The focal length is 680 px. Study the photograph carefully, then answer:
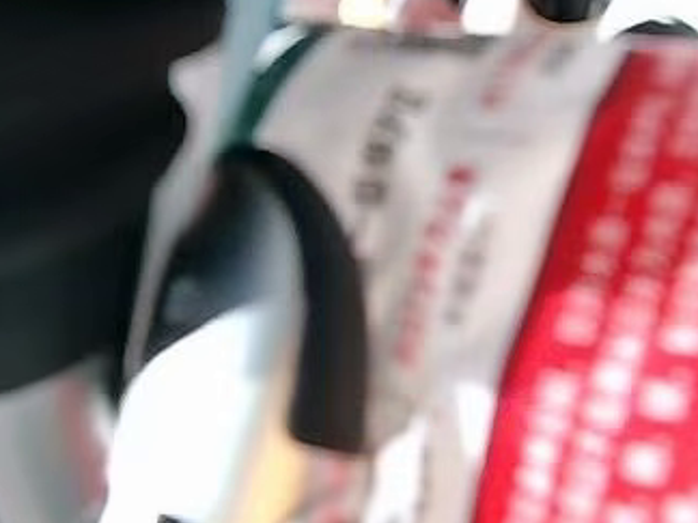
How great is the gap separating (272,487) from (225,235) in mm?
16

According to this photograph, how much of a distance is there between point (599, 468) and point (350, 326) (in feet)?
0.06

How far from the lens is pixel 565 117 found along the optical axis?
0.153ft

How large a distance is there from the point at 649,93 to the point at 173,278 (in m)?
0.03

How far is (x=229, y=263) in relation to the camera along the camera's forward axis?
4.4 centimetres

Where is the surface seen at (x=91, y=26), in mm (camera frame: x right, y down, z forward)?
(-16, -15, 43)

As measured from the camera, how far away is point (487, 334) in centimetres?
4.3

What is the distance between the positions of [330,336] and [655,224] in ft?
0.07

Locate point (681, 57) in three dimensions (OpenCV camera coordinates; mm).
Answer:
(23, -14, 49)

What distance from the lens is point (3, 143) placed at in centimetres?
4.3

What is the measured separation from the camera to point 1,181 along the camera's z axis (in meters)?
0.04

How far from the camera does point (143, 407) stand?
0.144 ft

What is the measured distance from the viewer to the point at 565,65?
0.163 ft

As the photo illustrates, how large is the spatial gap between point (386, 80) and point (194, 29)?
14 millimetres

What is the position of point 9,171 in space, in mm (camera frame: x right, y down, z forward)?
(-22, -6, 44)

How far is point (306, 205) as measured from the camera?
1.75 inches

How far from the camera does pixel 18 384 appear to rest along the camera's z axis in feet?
0.17
